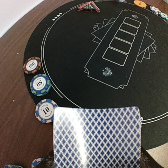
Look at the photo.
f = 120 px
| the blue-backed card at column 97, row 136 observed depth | 67 millimetres |
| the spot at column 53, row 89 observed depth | 210 millimetres |
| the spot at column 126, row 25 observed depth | 271 millimetres |
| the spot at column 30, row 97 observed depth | 209 millimetres |
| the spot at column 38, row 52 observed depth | 250 millimetres |
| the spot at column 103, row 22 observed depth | 278 millimetres |
